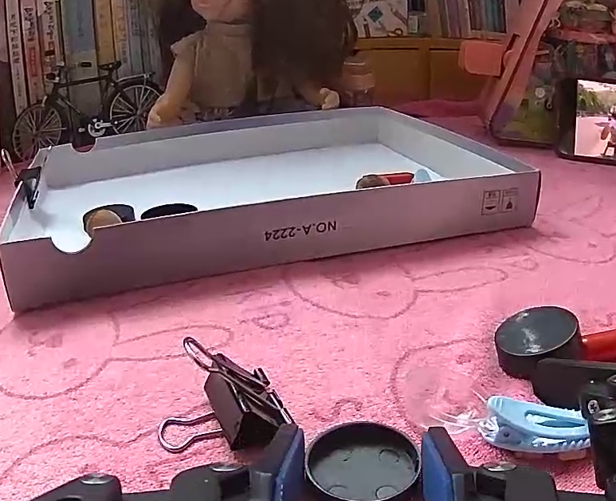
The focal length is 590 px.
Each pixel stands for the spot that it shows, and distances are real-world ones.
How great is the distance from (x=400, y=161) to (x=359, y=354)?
28.3 centimetres

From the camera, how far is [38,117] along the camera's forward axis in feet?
1.861

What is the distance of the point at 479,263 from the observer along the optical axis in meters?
0.300

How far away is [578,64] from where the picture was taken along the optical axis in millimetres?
516

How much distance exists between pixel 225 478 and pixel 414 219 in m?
0.236

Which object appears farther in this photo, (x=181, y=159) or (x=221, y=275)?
(x=181, y=159)

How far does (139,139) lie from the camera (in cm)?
47.2

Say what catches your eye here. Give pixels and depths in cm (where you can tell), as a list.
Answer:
- clear little cup [435,393]
- black binder clip [244,405]: 17.5 cm
- black round cap [363,469]: 16.3 cm
- light blue clip [535,425]: 16.3 cm

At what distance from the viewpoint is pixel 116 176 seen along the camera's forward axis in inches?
18.50

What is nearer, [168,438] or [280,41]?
[168,438]

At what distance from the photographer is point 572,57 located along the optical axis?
51.5cm

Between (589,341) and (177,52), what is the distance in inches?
18.27

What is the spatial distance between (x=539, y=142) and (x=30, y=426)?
50.0 cm

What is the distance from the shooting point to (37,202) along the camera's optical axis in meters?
0.386

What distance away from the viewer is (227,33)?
53.1cm

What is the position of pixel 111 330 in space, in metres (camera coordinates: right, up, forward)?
(-0.085, -0.033, 0.246)

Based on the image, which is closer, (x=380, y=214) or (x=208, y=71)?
(x=380, y=214)

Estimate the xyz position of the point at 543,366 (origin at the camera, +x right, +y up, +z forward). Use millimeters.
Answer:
(81, -39, 191)
